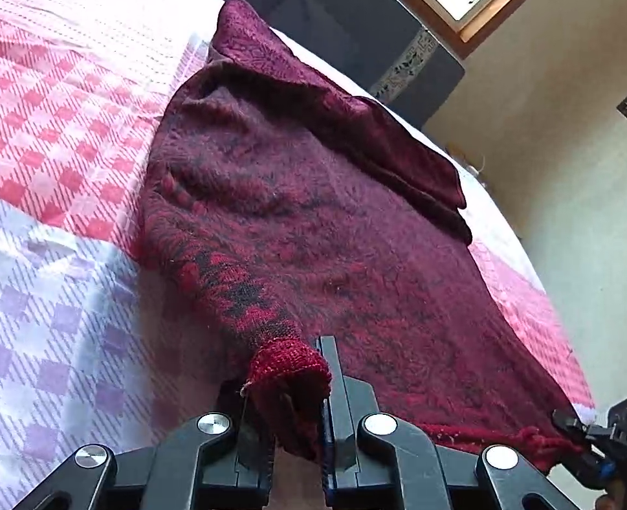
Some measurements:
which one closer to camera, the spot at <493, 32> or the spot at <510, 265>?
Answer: Looks like the spot at <510, 265>.
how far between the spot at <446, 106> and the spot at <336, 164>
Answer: Roughly 1734 mm.
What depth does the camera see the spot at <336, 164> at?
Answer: Somewhere near 393 mm.
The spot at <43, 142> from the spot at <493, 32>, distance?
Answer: Around 1994 mm, point to point.
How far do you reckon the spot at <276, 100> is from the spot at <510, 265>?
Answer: The distance is about 588 mm.
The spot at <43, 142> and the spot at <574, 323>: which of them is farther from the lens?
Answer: That's the spot at <574, 323>.
